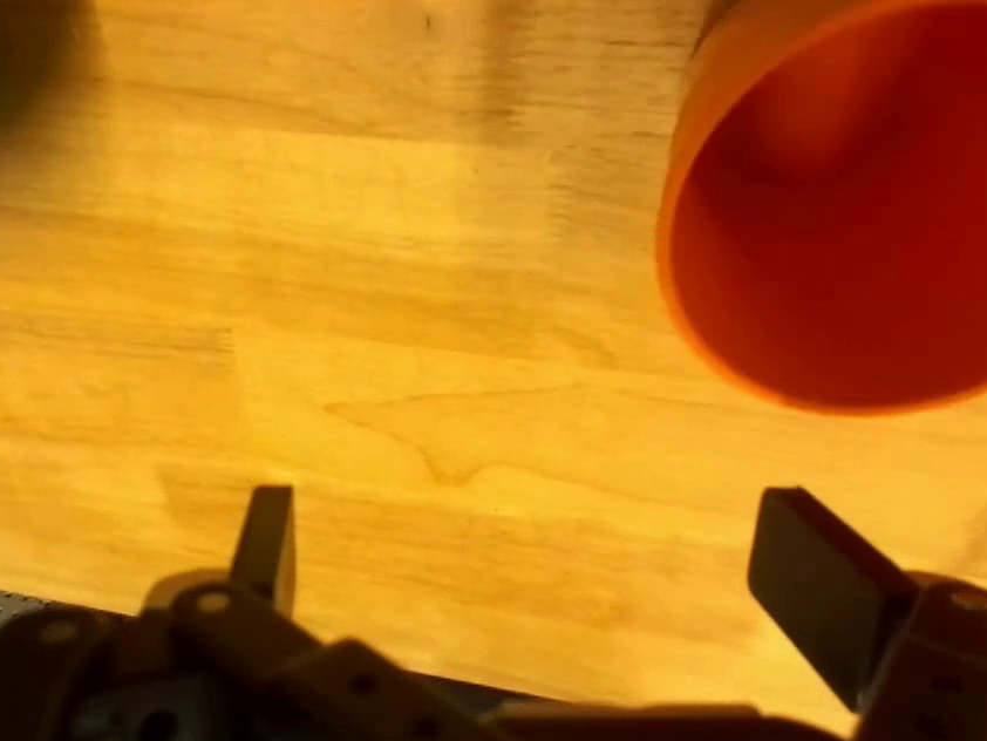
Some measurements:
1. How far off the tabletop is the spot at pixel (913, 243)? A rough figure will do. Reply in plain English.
It's 4 centimeters up.
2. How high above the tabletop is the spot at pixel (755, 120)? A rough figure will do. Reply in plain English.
It's 0 centimeters up.
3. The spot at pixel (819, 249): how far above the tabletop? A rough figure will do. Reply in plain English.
It's 3 centimeters up.
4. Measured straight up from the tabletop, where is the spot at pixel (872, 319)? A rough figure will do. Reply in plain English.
Its height is 6 centimeters.
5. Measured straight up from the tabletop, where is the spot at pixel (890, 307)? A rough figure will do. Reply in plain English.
It's 5 centimeters up.
